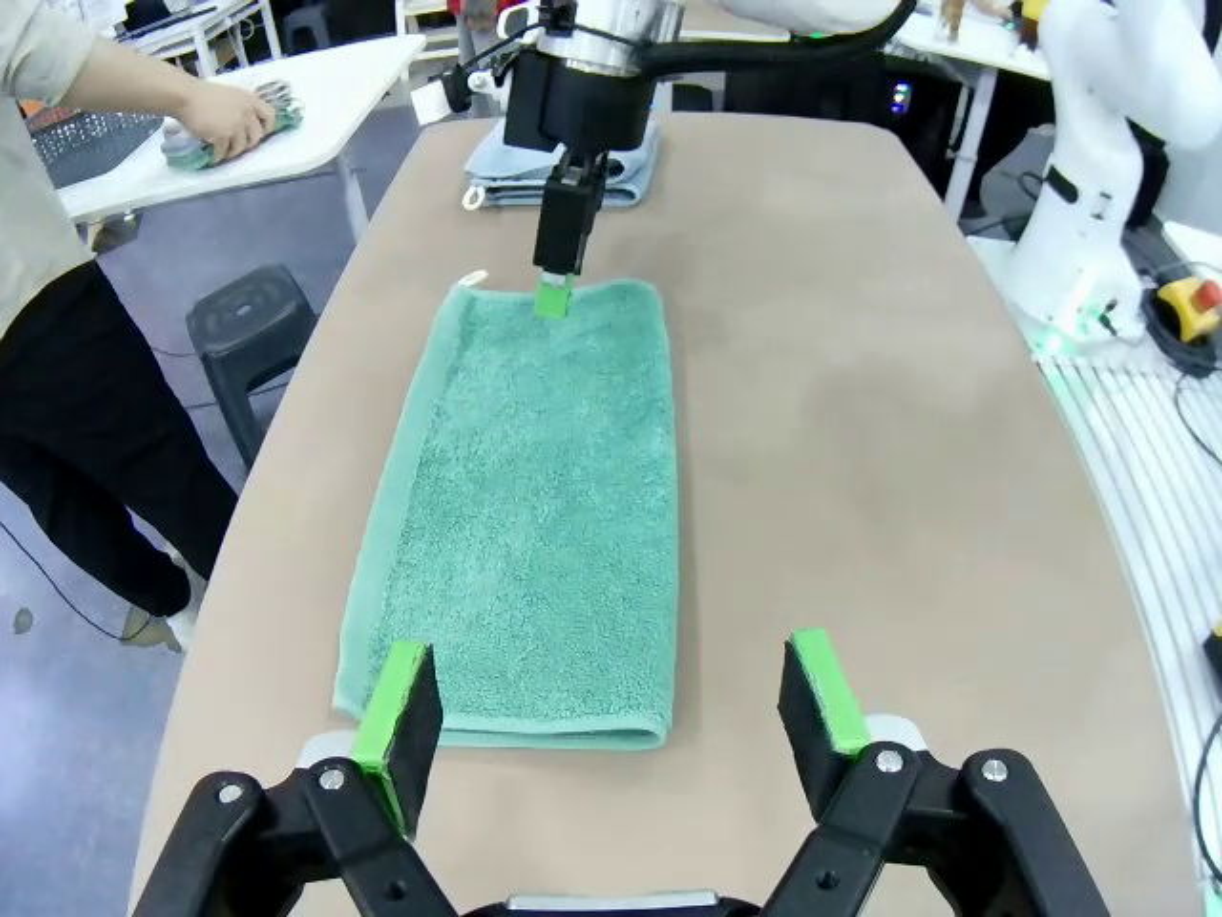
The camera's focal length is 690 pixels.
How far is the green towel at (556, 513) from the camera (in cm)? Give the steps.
Real span ≈ 18.4 cm
Opposite edges: (372, 508), (676, 517)
Apparent span = √((676 − 372)² + (517 − 508)²) = 304 px
Depth = focal length × real span / apparent span = 690 × 18.4 / 304 = 41.8 cm
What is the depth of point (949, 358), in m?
0.495
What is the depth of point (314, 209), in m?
2.424
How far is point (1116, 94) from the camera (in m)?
0.500
